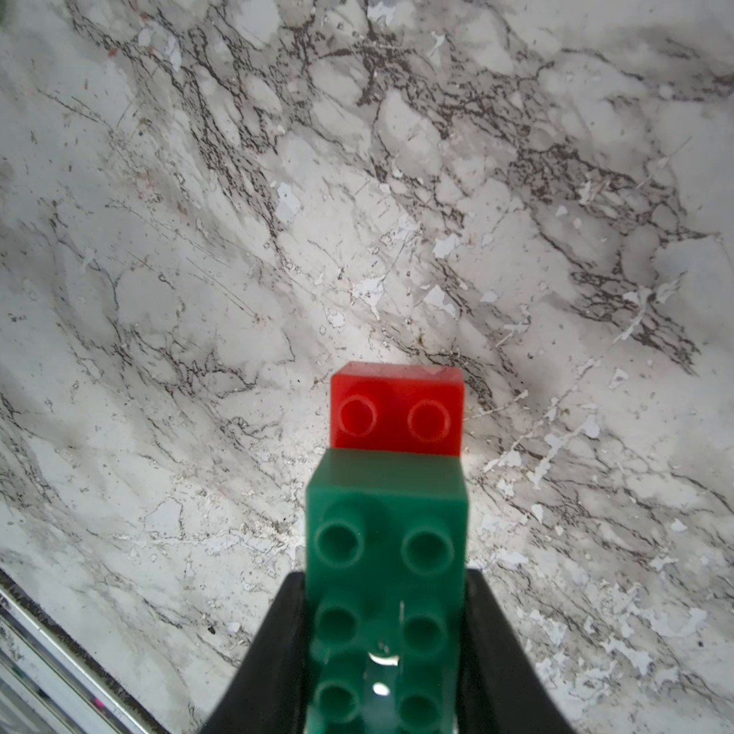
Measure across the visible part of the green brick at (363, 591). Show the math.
Real size ≈ 3.0 cm
Edge pixels: (306, 591), (463, 591)
Size in the image = 463 − 306 = 157 px
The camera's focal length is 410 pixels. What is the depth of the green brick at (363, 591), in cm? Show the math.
Distance = focal length × real size / size in the image = 410 × 3.0 / 157 = 7.8 cm
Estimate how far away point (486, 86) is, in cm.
18.4
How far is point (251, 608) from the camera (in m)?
0.25
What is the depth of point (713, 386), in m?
0.19
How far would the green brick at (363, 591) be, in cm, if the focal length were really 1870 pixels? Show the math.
Distance = focal length × real size / size in the image = 1870 × 3.0 / 157 = 35.7 cm
